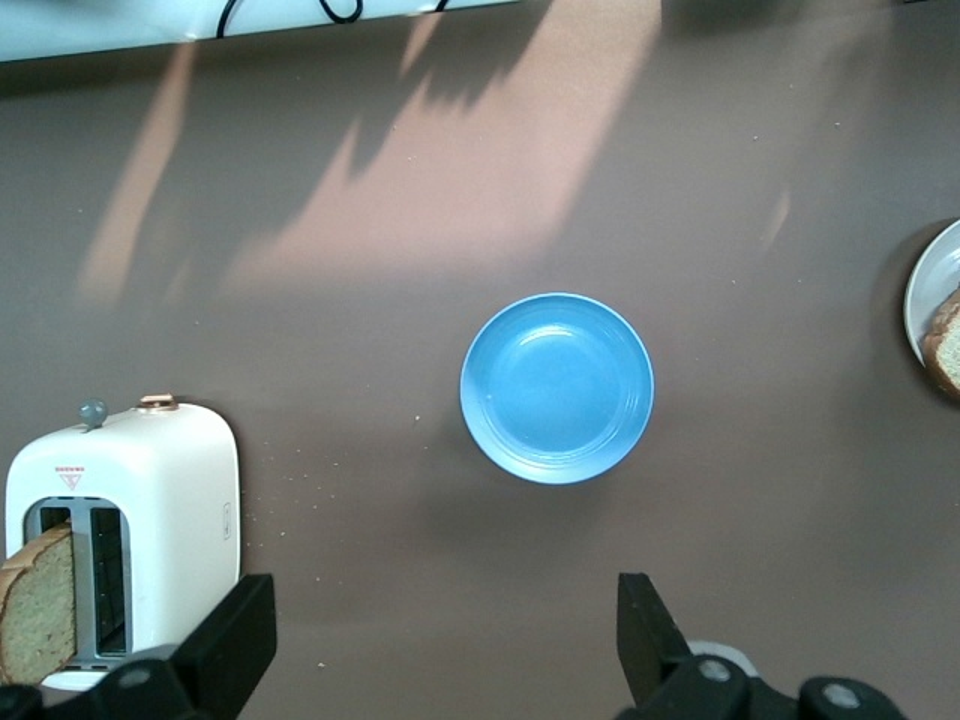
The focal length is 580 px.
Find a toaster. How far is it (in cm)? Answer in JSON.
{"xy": [141, 480], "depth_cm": 47.4}
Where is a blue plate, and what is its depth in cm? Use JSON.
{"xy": [558, 371], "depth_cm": 61.6}
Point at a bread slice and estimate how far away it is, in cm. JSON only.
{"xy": [38, 618], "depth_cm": 44.7}
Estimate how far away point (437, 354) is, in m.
0.62
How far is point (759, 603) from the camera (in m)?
0.64
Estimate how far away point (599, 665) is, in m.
0.65
